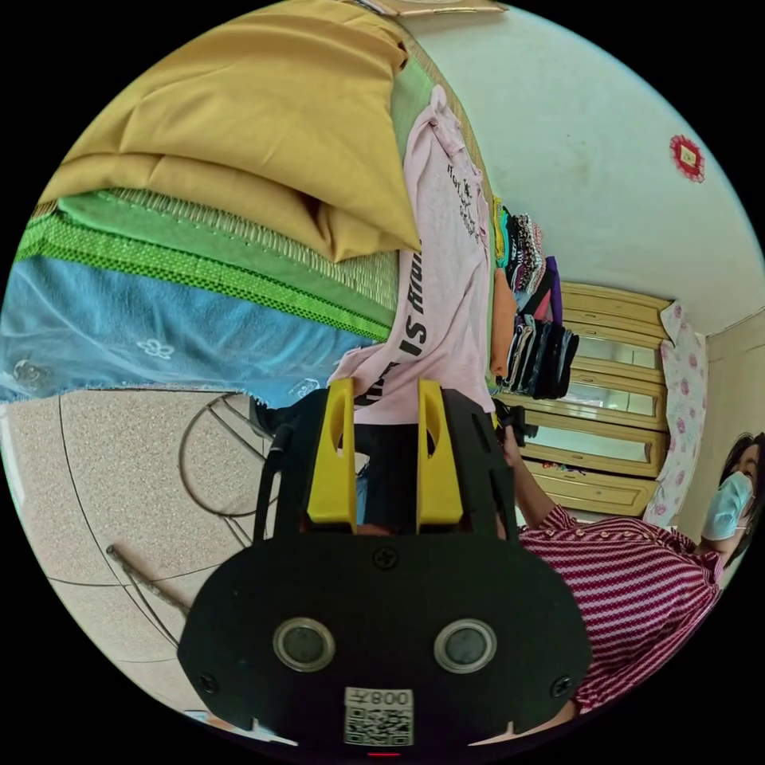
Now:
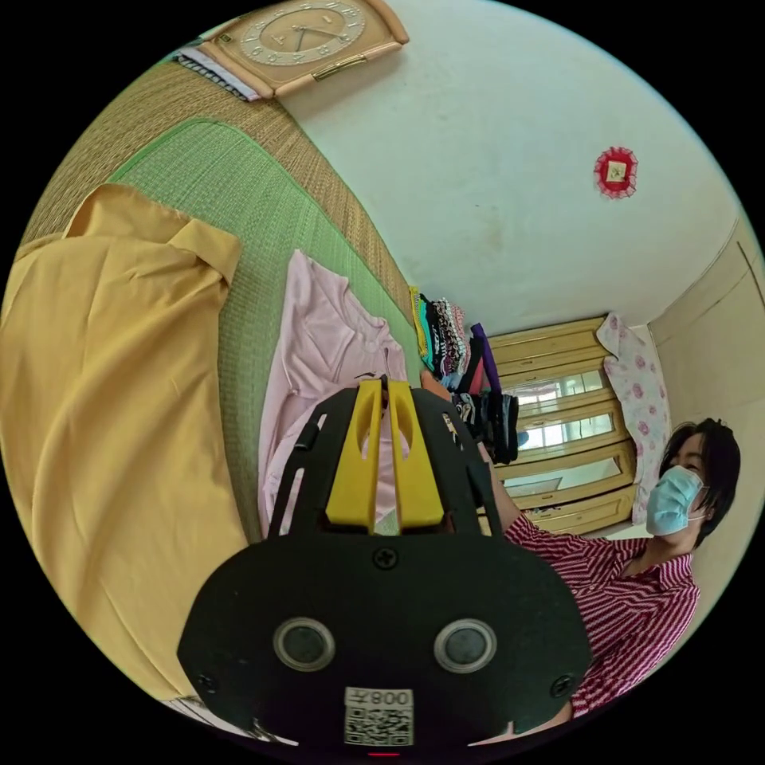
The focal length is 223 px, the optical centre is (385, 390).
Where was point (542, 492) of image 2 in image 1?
[573, 450]
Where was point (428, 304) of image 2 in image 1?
[509, 216]
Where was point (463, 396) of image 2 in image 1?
[527, 317]
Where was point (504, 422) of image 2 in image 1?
[561, 355]
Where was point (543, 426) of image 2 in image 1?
[591, 384]
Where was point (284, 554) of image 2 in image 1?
on the gripper
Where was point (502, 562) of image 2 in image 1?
on the gripper
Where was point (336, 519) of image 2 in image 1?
on the gripper
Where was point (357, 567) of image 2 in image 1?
on the gripper
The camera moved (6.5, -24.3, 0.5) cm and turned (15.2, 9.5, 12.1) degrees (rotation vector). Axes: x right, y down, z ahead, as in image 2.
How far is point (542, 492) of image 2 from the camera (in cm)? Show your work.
In image 1: (573, 450)
Lens distortion: too large to triangulate
Depth ≈ 121.6 cm
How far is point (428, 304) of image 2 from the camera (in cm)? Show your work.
In image 1: (509, 216)
Lens distortion: too large to triangulate
Depth ≈ 98.5 cm
